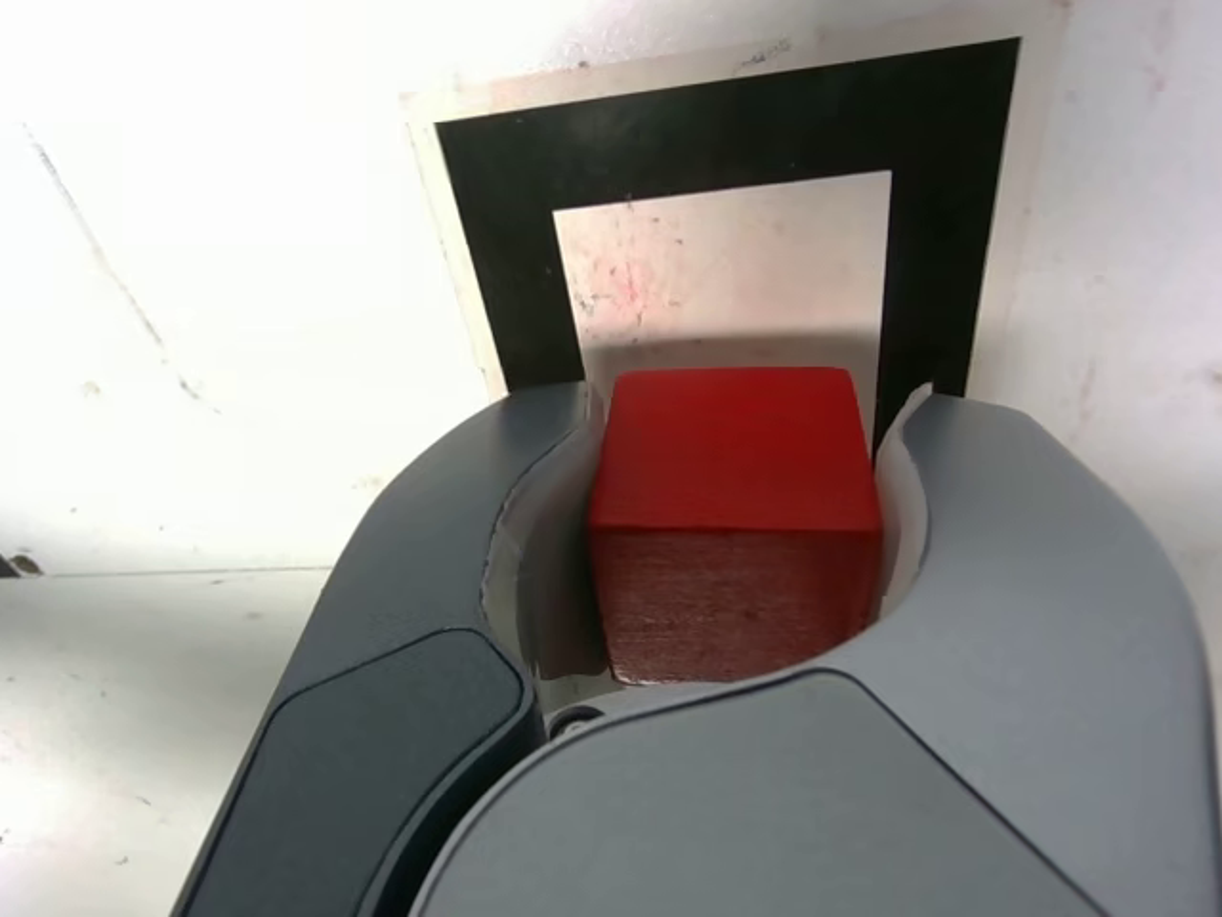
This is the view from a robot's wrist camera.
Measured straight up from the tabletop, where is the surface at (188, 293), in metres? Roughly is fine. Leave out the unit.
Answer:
0.00
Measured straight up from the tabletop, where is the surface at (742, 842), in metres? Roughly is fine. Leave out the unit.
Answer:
0.11
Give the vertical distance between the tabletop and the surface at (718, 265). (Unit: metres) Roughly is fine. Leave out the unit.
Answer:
0.00
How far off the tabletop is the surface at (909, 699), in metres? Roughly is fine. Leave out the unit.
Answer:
0.10
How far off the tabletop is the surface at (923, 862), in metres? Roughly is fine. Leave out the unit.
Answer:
0.11
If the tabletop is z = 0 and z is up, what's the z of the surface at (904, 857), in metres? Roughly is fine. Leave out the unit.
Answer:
0.11
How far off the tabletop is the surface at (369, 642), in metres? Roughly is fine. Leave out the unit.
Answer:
0.09
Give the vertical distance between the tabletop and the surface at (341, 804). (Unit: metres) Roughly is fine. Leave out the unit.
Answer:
0.11
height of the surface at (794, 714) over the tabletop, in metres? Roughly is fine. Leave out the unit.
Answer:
0.10
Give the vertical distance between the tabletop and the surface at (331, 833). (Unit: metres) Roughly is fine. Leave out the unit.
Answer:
0.11
